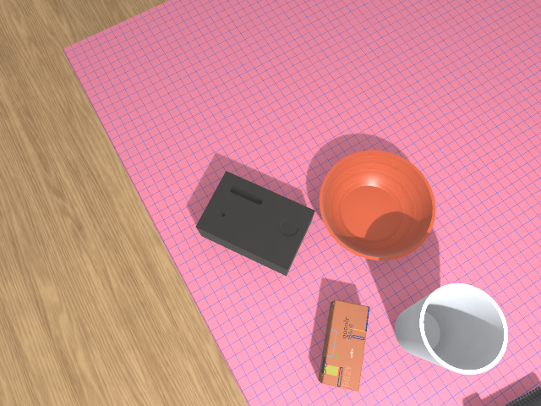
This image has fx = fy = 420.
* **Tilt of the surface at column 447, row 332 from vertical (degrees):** 6°
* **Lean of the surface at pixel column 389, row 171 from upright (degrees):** 36°
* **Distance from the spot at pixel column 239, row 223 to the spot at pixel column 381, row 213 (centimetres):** 15 cm
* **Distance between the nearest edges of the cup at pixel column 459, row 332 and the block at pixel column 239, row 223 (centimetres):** 11 cm
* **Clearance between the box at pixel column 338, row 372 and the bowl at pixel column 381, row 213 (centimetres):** 4 cm
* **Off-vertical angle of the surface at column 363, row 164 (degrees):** 32°
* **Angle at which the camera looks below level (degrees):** 72°
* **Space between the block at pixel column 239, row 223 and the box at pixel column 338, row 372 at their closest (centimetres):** 5 cm
